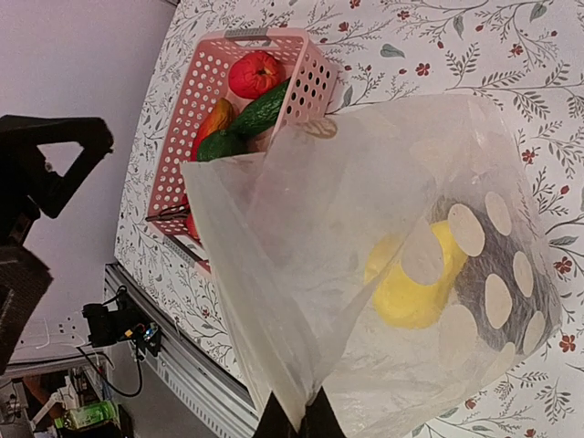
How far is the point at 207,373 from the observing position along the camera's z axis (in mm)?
472

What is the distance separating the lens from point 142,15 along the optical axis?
602mm

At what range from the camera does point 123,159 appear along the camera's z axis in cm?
69.2

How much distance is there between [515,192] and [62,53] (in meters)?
0.829

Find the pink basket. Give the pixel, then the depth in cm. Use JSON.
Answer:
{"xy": [182, 137], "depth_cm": 43.2}

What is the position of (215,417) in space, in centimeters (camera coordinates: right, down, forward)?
(-13.7, 35.3, 45.9)

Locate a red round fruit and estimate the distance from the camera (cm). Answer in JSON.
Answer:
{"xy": [255, 73], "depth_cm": 35.5}

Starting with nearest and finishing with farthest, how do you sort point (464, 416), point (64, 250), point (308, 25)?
1. point (464, 416)
2. point (308, 25)
3. point (64, 250)

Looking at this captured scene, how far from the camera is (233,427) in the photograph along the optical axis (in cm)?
43.5

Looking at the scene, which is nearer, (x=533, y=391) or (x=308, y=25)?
(x=533, y=391)

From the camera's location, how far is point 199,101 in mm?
429

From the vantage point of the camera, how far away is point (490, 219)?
241 millimetres

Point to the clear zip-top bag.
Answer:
(365,209)

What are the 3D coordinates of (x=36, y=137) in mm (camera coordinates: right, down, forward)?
(-125, -39, 113)

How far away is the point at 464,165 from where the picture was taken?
26.0cm

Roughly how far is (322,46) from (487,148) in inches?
9.49

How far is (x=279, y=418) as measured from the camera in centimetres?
6.3

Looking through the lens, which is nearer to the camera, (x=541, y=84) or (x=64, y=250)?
(x=541, y=84)

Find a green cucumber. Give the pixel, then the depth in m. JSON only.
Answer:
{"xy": [260, 111], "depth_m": 0.364}

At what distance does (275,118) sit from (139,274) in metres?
0.466

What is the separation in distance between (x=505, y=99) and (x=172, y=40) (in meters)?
0.658
